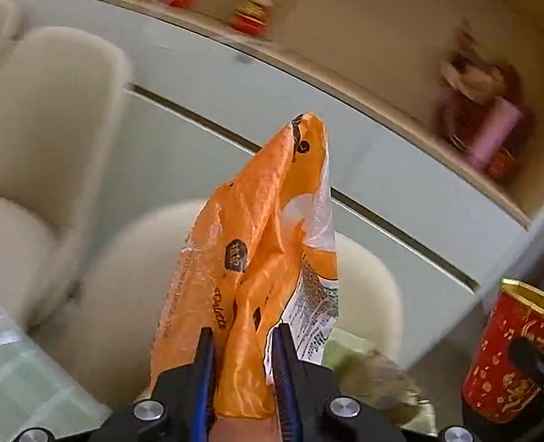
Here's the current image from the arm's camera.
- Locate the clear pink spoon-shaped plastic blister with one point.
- I can't spot any clear pink spoon-shaped plastic blister.
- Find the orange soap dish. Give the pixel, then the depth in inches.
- I can't see the orange soap dish here.
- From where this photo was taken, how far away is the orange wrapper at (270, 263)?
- 5 in
